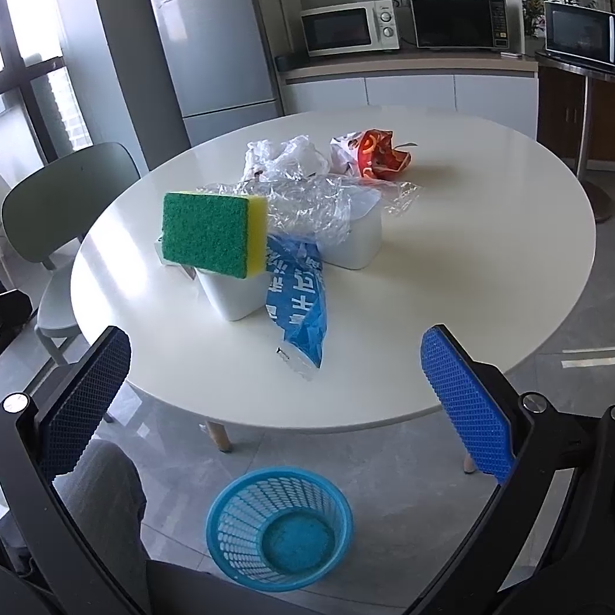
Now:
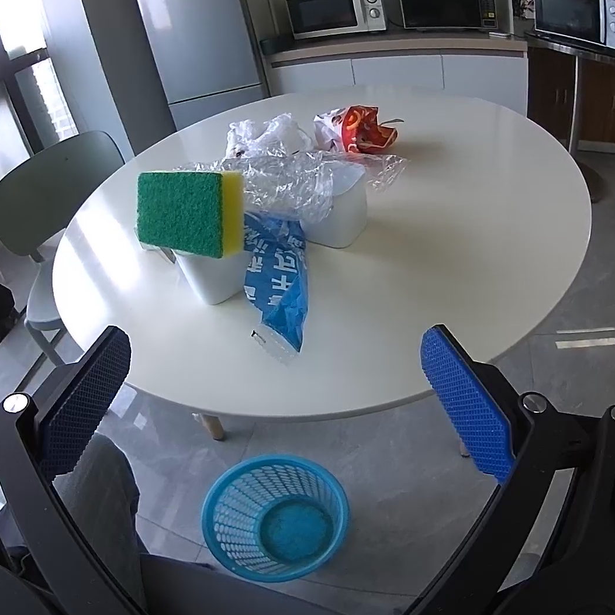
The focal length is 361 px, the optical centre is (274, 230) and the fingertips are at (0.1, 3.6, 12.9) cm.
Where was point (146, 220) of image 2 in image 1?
[171, 238]
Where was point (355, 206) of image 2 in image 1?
[371, 230]
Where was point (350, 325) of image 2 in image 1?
[365, 342]
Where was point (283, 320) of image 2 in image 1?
[305, 338]
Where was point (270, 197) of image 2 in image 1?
[291, 221]
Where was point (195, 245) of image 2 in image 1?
[220, 265]
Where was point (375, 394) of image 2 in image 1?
[383, 409]
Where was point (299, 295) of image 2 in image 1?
[320, 315]
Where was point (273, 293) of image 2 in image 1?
[294, 312]
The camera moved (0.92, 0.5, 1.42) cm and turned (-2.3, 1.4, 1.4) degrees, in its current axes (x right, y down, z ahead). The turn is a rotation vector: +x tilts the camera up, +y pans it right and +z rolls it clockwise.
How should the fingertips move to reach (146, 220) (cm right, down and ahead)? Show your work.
In image 1: (171, 238)
Lens distortion: too large to triangulate
Estimated depth ~ 26.8 cm
Right of the camera ~ -9.9 cm
Down from the camera ~ -0.8 cm
Offset = (right, down, depth) - fingertips = (-9.9, -0.8, 26.8) - (0.1, 3.6, 12.9) = (-10.0, -4.4, 13.9) cm
Between the fingers? no
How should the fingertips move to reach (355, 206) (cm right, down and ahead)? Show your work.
In image 1: (371, 230)
Lens distortion: small
With the camera's turn undone = (371, 230) rotated by (2.3, -1.4, -1.4) degrees = (361, 213)
Parallax in y = 213 - 206 = 7 px, too small to triangulate
Estimated depth ~ 31.0 cm
Right of the camera = (x - centre x) * depth / focal length = (355 - 274) * 31.0 / 361 = 7.0 cm
Down from the camera = (y - centre y) * depth / focal length = (206 - 230) * 31.0 / 361 = -2.1 cm
Offset = (right, down, depth) - fingertips = (7.0, -2.1, 31.0) - (0.1, 3.6, 12.9) = (6.9, -5.7, 18.1) cm
Between the fingers? no
